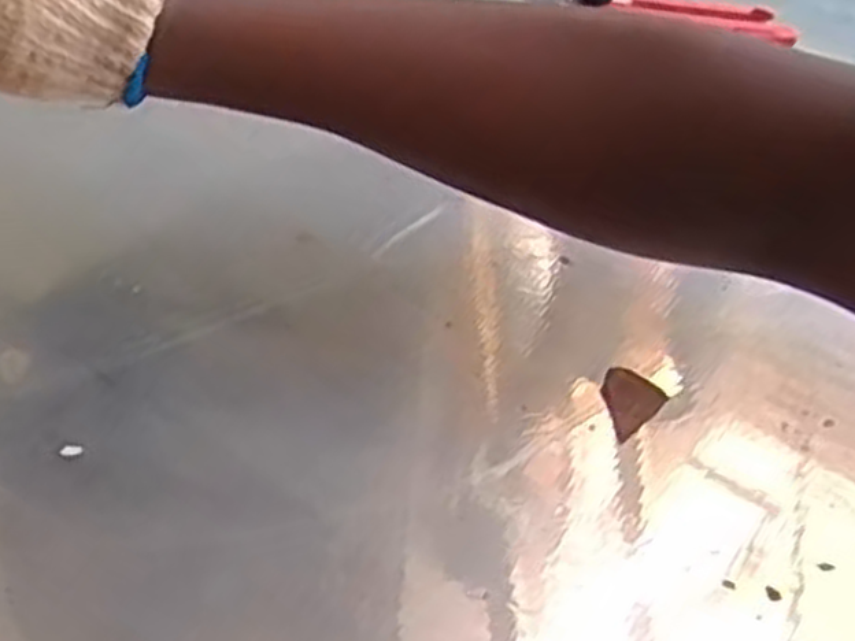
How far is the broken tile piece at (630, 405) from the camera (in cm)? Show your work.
Opposite edges: (616, 440), (667, 394)
Real size ≈ 2.5 cm
Size in the image = √((667 − 616)² + (440 − 394)²) = 69 px
Focal length ≈ 1070 px
Distance from the camera = focal length × real size ÷ size in the image = 1070 × 2.5 ÷ 69 = 38.8 cm
